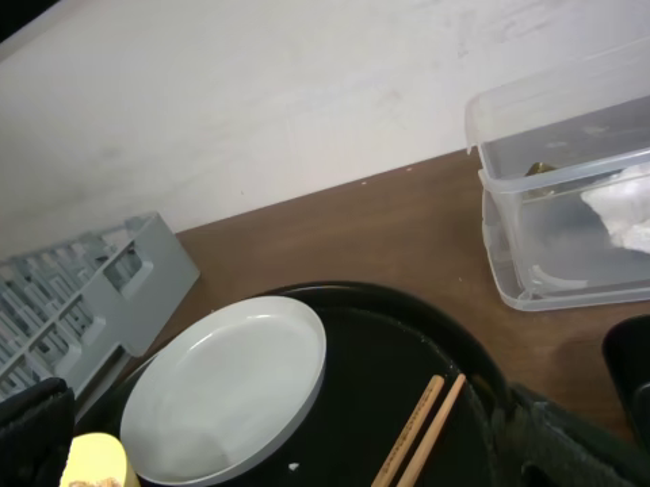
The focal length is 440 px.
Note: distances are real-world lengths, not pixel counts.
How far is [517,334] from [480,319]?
1.18 inches

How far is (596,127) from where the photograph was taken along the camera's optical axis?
404mm

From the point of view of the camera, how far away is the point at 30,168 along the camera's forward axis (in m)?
0.73

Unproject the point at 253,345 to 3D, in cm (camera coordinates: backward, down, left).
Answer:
(-40.1, 9.4, 6.6)

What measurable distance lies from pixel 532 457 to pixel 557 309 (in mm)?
263

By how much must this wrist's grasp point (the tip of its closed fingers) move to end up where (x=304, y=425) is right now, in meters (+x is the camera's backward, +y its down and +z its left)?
(-0.214, 0.093, 0.005)

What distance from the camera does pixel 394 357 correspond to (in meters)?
0.33

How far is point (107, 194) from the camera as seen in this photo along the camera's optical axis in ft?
2.42

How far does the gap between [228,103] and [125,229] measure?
8.91 inches

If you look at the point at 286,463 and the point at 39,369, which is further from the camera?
the point at 39,369

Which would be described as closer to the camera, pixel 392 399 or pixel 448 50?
pixel 392 399

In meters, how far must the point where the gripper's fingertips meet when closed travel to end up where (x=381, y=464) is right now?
0.20

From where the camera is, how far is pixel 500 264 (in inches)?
14.23

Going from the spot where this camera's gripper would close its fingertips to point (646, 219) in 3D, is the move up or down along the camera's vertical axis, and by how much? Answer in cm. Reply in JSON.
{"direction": "up", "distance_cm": 4.9}

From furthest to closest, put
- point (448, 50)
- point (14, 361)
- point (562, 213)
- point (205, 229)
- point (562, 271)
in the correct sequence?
point (205, 229) → point (448, 50) → point (14, 361) → point (562, 271) → point (562, 213)

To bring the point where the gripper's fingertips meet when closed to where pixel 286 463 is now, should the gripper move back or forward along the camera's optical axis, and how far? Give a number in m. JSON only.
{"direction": "forward", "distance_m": 0.194}

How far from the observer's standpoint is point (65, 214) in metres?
0.78

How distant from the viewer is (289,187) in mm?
670

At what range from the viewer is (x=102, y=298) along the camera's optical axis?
1.421 feet

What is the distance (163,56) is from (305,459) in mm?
542

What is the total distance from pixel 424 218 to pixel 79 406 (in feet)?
1.30

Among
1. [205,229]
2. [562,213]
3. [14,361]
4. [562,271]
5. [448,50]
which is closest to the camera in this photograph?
[562,213]

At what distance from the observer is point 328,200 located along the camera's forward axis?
0.62m

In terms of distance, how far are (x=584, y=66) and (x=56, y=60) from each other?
0.67 metres

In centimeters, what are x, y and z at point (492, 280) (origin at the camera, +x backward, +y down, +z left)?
(-36.8, 3.0, -13.3)

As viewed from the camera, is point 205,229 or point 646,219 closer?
point 646,219

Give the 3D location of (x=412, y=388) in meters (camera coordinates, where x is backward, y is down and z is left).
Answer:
(-0.302, 0.098, -0.058)
